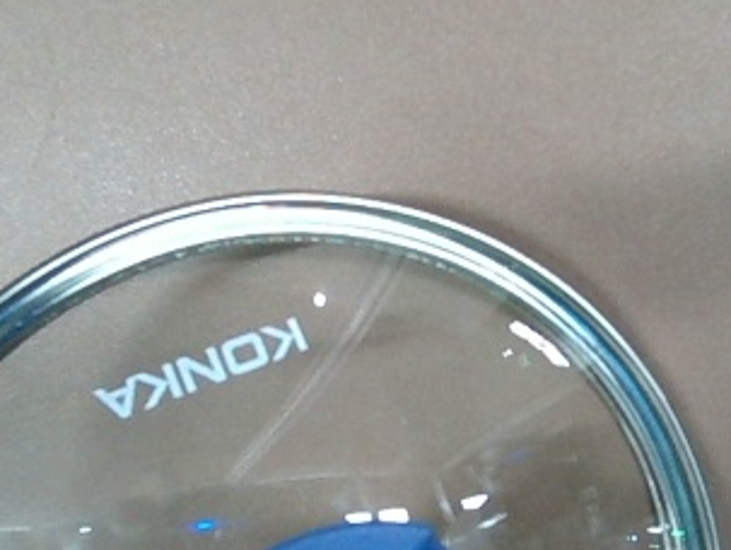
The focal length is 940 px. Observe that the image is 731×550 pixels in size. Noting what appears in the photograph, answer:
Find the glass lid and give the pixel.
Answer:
(252, 457)

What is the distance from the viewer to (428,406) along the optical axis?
20.3 centimetres

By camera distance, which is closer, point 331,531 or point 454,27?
point 331,531

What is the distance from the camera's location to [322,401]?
0.21 m

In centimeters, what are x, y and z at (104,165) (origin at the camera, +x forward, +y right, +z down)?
(20.7, -5.5, -2.3)

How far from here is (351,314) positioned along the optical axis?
0.667 ft

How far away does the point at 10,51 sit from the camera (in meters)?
0.21

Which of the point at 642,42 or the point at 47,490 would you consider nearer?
the point at 642,42

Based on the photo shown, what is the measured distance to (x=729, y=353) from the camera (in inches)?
7.50

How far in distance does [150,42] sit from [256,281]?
0.05 meters

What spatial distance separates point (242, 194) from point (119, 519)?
0.257 ft

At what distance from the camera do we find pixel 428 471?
0.20m

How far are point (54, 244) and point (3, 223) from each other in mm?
12

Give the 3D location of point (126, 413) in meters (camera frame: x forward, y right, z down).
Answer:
(0.210, -0.052, 0.031)

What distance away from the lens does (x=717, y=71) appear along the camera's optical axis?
0.19 meters

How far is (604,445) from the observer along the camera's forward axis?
19.8cm

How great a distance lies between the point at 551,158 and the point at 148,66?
0.284 feet
